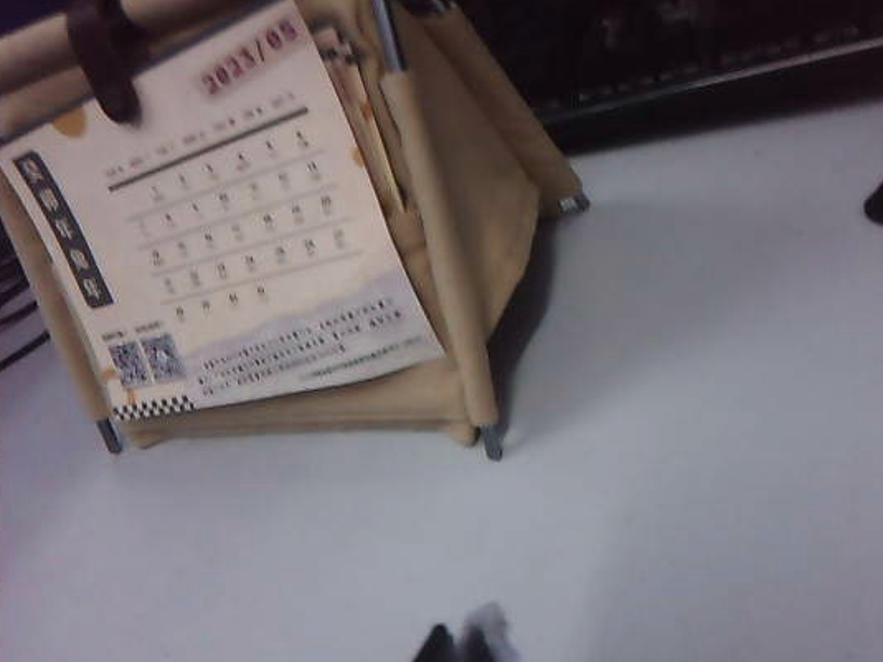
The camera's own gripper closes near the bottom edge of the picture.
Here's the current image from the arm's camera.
the black keyboard near (715, 33) offset from the fingertips along pointing direction = 0.28 m
required vertical gripper shift to the black keyboard near (715, 33), wrist frame = 0.03 m up
gripper lateral delta to the page near (238, 230) = 0.09 m to the left
the page near (238, 230) approach depth from the fingertips = 0.17 m
left/right shift for the black keyboard near (715, 33) = 0.08 m to the right
